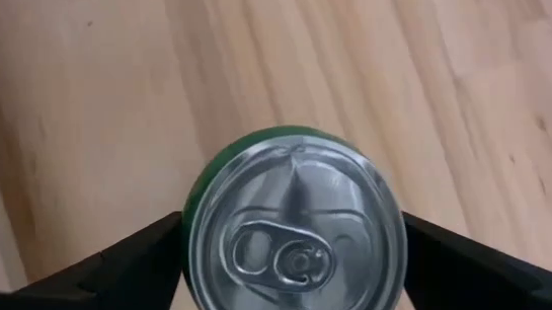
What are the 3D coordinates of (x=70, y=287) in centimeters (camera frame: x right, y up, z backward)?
(-3.7, -2.4, -5.7)

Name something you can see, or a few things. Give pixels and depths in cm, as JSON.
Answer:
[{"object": "upright green can", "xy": [295, 247], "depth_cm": 8.1}]

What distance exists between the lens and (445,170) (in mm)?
210

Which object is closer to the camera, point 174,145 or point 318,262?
point 318,262

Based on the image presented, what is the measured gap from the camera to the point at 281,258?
0.081m

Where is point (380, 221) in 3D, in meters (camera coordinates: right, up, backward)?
(0.026, -0.017, -0.083)

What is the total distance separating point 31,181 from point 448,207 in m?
0.257

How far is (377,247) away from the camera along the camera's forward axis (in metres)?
0.083

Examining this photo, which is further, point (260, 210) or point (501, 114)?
point (501, 114)

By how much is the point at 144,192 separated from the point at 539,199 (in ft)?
0.808

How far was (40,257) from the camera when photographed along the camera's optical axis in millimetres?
187

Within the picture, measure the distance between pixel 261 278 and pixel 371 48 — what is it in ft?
0.583

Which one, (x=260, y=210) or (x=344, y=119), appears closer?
(x=260, y=210)

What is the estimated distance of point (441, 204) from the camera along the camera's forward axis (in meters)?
0.208

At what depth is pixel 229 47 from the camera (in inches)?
8.18

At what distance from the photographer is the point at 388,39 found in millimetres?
215

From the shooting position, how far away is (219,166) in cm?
8.3

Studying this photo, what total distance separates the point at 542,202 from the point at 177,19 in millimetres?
257
